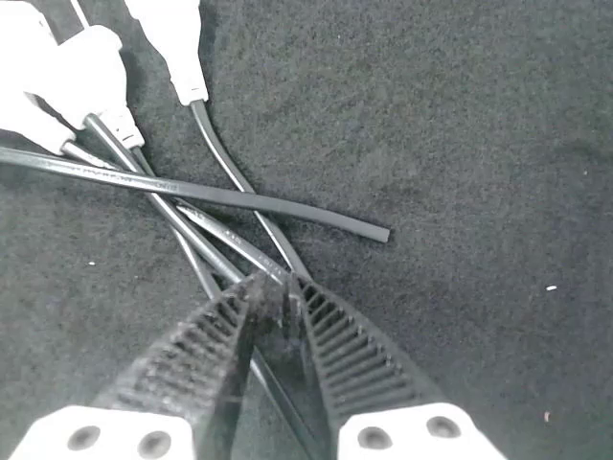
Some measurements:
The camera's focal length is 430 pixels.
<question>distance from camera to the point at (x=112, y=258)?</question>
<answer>14.5cm</answer>
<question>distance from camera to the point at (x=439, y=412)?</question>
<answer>7.8cm</answer>
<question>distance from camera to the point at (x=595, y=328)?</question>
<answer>13.0cm</answer>
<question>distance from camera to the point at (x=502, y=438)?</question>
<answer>12.9cm</answer>
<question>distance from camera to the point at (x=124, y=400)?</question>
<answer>8.2cm</answer>
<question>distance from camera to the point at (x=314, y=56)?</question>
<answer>14.7cm</answer>
